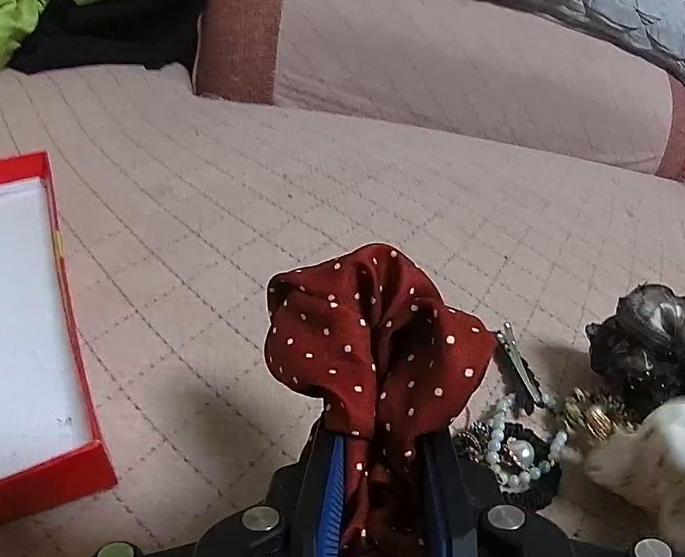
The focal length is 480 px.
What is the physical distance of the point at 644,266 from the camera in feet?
1.309

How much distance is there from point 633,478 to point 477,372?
13.9 centimetres

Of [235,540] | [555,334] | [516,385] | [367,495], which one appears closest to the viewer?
[235,540]

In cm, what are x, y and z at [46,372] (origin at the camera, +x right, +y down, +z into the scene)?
(-13.7, 4.1, 18.7)

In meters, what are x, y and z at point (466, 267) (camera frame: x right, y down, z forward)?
(0.088, -0.008, 0.333)

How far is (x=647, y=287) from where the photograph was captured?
0.221 m

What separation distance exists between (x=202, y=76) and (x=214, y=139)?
0.631 feet

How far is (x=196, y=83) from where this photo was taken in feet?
1.858

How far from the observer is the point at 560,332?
298 mm

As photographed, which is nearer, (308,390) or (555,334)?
(308,390)

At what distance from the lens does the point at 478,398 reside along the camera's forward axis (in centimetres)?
23.9

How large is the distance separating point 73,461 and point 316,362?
0.322 ft

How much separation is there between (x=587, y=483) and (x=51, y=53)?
68.4cm

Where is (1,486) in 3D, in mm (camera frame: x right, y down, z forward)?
(-117, 67, 120)

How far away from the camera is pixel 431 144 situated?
0.513 meters

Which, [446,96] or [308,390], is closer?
[308,390]

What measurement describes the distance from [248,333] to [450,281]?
143mm

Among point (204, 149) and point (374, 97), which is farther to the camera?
point (374, 97)

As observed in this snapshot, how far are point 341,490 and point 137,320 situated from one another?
18.2 centimetres

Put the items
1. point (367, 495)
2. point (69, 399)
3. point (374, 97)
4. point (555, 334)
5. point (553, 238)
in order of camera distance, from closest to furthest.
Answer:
1. point (367, 495)
2. point (69, 399)
3. point (555, 334)
4. point (553, 238)
5. point (374, 97)

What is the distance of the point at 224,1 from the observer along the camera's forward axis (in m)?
0.512

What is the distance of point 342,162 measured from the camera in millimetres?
426

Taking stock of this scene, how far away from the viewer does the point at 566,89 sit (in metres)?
0.590
